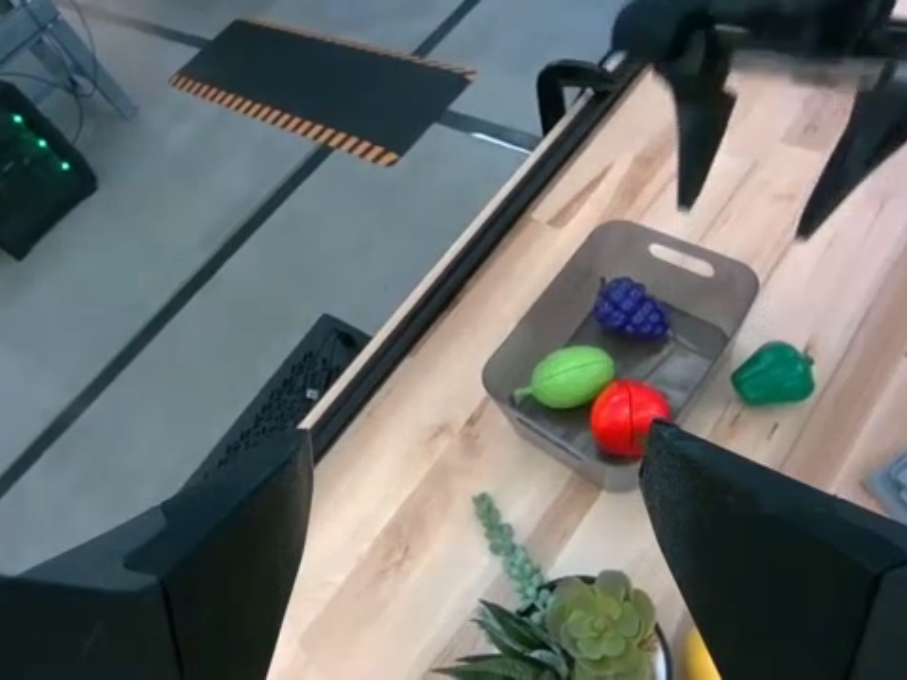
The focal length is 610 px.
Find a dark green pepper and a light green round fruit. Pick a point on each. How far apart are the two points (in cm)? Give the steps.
Dark green pepper: pixel (773, 376), depth ≈ 45.4 cm
Light green round fruit: pixel (575, 371), depth ≈ 49.3 cm
Difference in the image plane ≈ 13.9 cm
Depth difference = 49.3 - 45.4 = 3.9 cm
Total distance = √(difference in the image plane² + depth difference²) = √(13.9² + 3.9²) = 14.4 cm
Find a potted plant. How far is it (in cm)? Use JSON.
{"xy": [581, 633], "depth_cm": 36.9}
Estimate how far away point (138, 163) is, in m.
2.60
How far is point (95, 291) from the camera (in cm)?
222.7
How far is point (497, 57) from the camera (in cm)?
222.6
